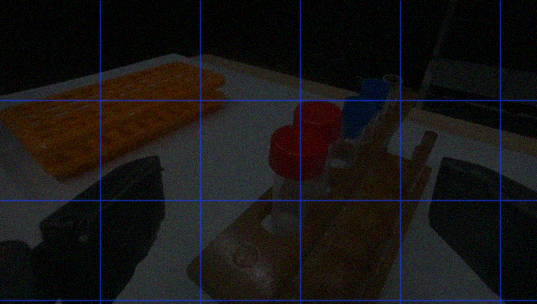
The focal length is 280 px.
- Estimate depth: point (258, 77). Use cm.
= 58.5
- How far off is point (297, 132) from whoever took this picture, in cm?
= 10.2
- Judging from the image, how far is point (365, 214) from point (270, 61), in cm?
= 153.9
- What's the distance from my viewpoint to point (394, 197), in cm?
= 15.4
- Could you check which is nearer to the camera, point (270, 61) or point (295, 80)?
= point (295, 80)
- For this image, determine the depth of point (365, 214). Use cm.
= 22.3
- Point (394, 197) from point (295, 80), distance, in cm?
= 45.5
